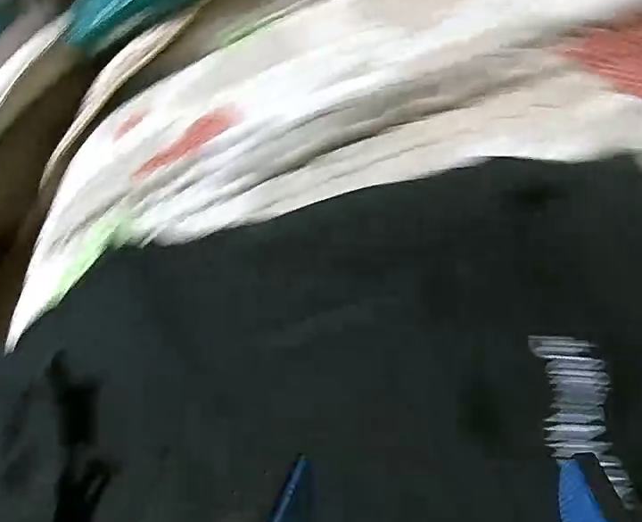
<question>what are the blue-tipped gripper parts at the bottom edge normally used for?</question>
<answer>They're normally used to grasp and hold objects.</answer>
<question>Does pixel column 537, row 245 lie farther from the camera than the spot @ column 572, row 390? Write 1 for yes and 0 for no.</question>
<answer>1</answer>
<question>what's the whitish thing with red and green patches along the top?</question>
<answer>It looks like a piece of folded or bunched-up fabric, blurred by motion.</answer>
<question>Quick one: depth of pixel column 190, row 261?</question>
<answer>28.6 centimetres</answer>
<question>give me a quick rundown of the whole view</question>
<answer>A dark, nearly black area fills most of the frame, with a grey-white streaky patch on the right. Pale cloth-like material with some coloured patches runs across the top, and there's a bit of teal in the top left corner. The shot is motion-blurred, and blue gripper tips show at the bottom.</answer>
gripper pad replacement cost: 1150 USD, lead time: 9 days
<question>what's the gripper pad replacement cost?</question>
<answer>The gripper pad replacement cost is 1150 USD.</answer>
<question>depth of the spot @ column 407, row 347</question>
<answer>20.4 centimetres</answer>
